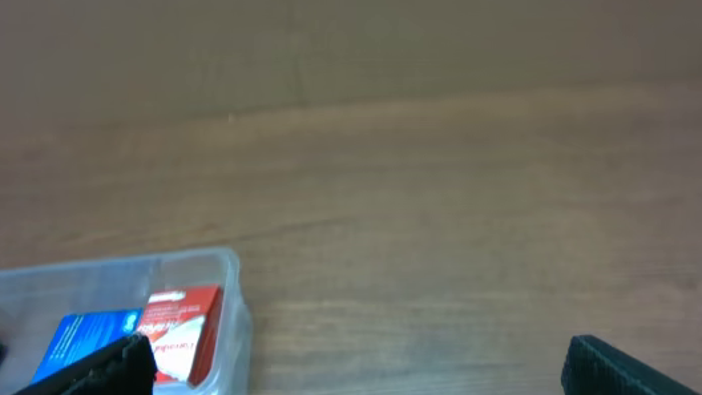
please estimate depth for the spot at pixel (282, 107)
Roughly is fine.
Approximately 0.72 metres
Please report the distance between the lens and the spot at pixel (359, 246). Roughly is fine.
Approximately 0.50 metres
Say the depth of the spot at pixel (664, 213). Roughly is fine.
Approximately 0.48 metres
